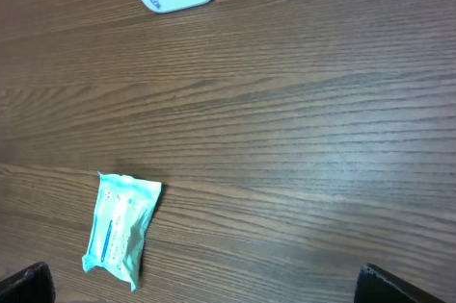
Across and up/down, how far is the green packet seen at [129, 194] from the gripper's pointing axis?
left by 8.7 cm; down by 11.3 cm

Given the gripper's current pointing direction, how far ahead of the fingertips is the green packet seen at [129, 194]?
approx. 24.9 cm

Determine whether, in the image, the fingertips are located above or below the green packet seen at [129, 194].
below

